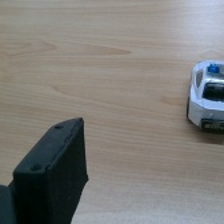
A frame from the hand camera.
1. need distance the spot at pixel (223, 97) to the toy car at (219, 97)
Reply in plain English.
In the real scene, the spot at pixel (223, 97) and the toy car at (219, 97) are separated by 0.1 inches, point to point.
2. need distance the spot at pixel (8, 21) to the spot at pixel (147, 53)
Reply in plain English.
In the real scene, the spot at pixel (8, 21) and the spot at pixel (147, 53) are separated by 6.2 inches, point to point.
3. need distance the spot at pixel (211, 120) to the spot at pixel (28, 126)
Reply in plain English.
In the real scene, the spot at pixel (211, 120) and the spot at pixel (28, 126) are separated by 5.3 inches, point to point.
4. need distance the spot at pixel (109, 19) to the spot at pixel (223, 204)
Reply in plain English.
In the real scene, the spot at pixel (109, 19) and the spot at pixel (223, 204) are separated by 8.5 inches, point to point.
5. What is the depth value of the toy car at (219, 97)? Reply in plain English.
The depth of the toy car at (219, 97) is 7.4 inches.
6. Identify the one closer to the camera: the spot at pixel (8, 21) or the spot at pixel (28, 126). Reply in plain English.
Out of the spot at pixel (8, 21) and the spot at pixel (28, 126), closest to the camera is the spot at pixel (28, 126).
